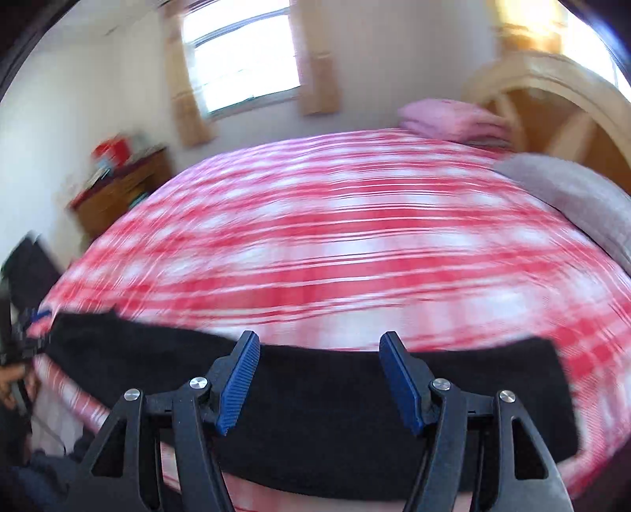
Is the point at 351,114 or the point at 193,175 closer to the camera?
the point at 193,175

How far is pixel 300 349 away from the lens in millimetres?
240

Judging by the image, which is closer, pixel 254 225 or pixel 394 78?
pixel 254 225

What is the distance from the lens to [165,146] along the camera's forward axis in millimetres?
2092

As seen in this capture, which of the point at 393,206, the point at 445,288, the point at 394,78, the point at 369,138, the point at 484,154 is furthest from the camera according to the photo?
the point at 394,78

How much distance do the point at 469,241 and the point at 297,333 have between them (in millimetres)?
299

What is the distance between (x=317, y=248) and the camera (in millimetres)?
388

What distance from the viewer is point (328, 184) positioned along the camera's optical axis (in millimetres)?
599

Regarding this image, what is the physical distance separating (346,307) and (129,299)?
16.24 inches

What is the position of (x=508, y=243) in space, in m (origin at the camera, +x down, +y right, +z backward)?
(-0.047, 0.313, -0.306)

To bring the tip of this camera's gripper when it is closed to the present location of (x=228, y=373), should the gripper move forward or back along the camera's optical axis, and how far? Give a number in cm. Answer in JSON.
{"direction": "back", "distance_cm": 4.9}

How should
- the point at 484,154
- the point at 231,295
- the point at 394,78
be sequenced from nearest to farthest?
1. the point at 231,295
2. the point at 484,154
3. the point at 394,78

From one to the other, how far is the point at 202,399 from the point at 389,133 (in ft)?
4.554

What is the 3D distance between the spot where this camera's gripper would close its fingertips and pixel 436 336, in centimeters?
14.3

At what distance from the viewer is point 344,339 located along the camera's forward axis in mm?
238

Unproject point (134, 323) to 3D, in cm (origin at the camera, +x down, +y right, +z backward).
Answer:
(8.3, -29.3, -30.0)

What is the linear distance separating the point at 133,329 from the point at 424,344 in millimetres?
399

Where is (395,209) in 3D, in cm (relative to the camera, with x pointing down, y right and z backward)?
(-12.3, 15.4, -45.3)

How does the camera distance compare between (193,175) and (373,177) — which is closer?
(373,177)

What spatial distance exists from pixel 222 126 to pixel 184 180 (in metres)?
1.472

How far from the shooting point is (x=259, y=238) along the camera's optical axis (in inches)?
17.54

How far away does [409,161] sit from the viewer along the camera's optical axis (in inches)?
27.00

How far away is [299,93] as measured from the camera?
5.698 feet

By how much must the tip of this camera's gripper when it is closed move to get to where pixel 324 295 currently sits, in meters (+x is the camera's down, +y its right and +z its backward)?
(-0.007, 0.007, -0.163)

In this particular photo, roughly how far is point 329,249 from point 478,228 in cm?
27.5

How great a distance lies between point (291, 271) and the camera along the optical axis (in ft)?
1.144

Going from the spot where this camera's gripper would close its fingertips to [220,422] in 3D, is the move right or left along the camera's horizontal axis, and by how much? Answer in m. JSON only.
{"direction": "left", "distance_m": 0.031}
